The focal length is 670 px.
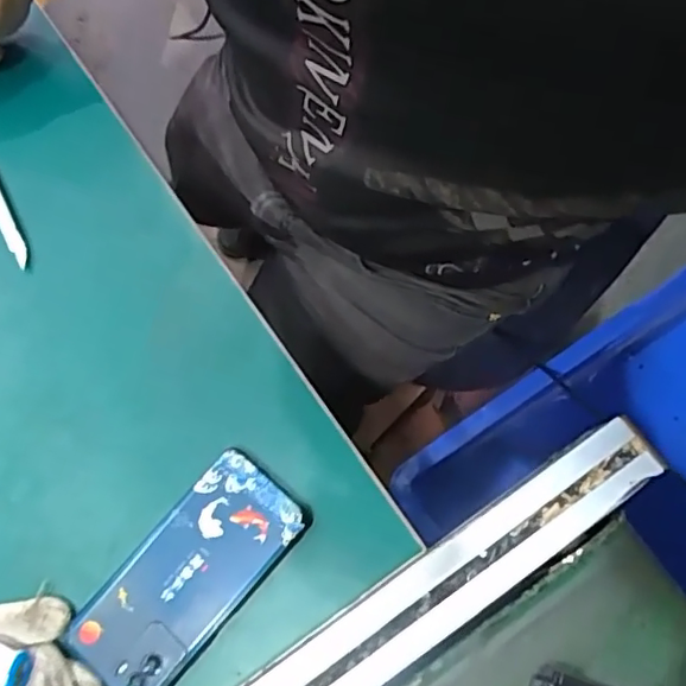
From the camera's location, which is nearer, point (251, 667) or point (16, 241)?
point (251, 667)

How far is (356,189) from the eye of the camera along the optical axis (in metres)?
0.382

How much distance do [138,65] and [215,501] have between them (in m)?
1.361

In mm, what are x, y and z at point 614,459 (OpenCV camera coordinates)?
(162, 70, 405)

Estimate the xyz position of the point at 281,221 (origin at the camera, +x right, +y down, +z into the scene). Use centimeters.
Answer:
(-5.2, -10.1, 56.1)

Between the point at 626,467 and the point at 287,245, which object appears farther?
the point at 287,245

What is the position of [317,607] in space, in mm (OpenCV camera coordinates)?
(-17, 171, 431)

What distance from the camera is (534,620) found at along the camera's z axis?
38.1cm

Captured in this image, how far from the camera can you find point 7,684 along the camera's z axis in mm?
404

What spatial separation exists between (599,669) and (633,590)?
0.156 ft

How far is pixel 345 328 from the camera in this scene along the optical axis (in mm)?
573

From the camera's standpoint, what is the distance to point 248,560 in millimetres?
429

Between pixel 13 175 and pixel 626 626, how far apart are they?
1.761 feet

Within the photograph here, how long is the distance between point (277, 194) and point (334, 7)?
0.323 m

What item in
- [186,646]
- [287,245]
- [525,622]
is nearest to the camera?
[525,622]

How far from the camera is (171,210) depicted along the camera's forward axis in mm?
531

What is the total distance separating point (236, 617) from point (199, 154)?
1.467 feet

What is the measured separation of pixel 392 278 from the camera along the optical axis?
538mm

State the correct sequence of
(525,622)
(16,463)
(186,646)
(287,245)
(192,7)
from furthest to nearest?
(192,7) → (287,245) → (16,463) → (186,646) → (525,622)

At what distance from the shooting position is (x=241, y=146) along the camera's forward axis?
591 millimetres

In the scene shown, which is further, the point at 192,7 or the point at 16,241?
the point at 192,7

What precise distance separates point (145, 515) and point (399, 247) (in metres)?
0.256

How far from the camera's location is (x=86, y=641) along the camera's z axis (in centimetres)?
42.1
